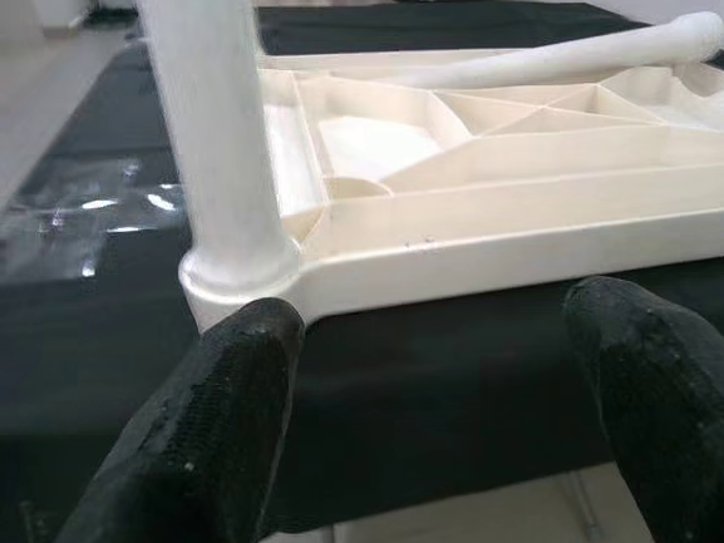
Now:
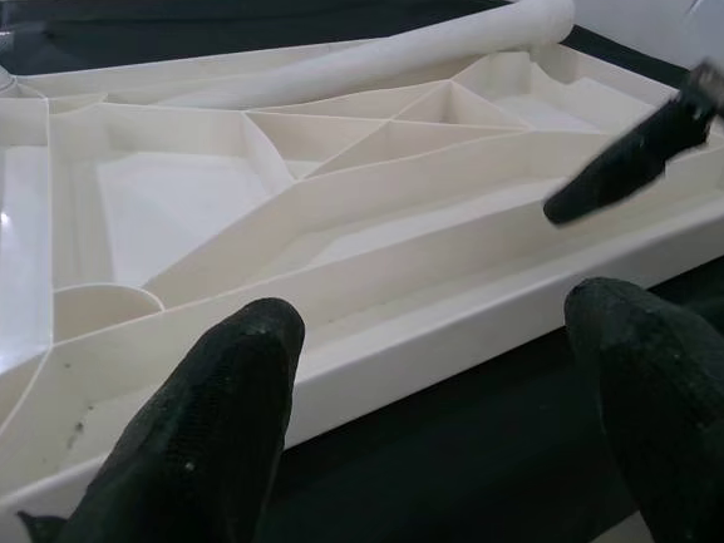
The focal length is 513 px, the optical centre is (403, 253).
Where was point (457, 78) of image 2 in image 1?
[603, 83]
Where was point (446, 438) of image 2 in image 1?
hidden
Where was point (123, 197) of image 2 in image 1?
[344, 139]
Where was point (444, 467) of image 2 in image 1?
hidden
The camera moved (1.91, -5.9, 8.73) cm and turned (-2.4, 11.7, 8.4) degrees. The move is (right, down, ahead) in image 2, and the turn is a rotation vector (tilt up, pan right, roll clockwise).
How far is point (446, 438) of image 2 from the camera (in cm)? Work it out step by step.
Same point in image 1: hidden, so can't triangulate
Depth ≈ 19.0 cm
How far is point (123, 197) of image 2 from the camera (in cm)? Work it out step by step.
Same point in image 1: (344, 139)
Lens distortion: small
Corrected for the turn = (344, 139) rotated by (2.4, -11.7, -8.4) degrees = (214, 128)
Parallax in x = 214 − 123 = 91 px
Pixels from centre = 214 − 403 = -189 px
Depth = (focal length × move right − pixels from centre × move ahead) ÷ parallax = (513 × 1.91 − (-189) × 8.73) ÷ 91 = (979.83 − (-1649.97)) ÷ 91 = 2629.8 ÷ 91 = 28.9 cm
